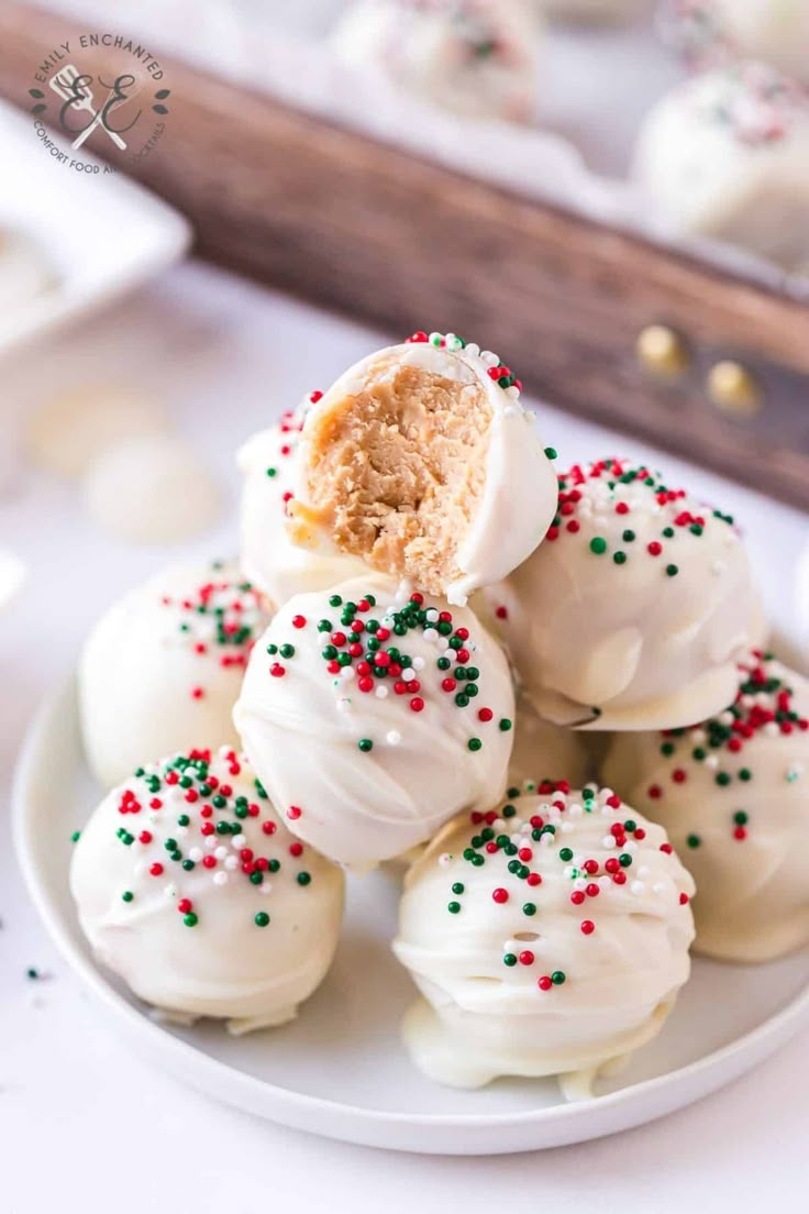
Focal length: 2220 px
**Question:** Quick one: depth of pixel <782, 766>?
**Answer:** Roughly 27.9 cm from the viewpoint.

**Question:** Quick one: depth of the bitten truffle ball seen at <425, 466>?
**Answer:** Roughly 25.6 cm from the viewpoint.

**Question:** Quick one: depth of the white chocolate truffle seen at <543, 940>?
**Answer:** Roughly 25.6 cm from the viewpoint.

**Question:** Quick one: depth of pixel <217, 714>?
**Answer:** Roughly 29.2 cm from the viewpoint.

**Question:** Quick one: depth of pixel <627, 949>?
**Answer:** Roughly 25.7 cm from the viewpoint.

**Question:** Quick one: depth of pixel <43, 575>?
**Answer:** Roughly 36.8 cm from the viewpoint.

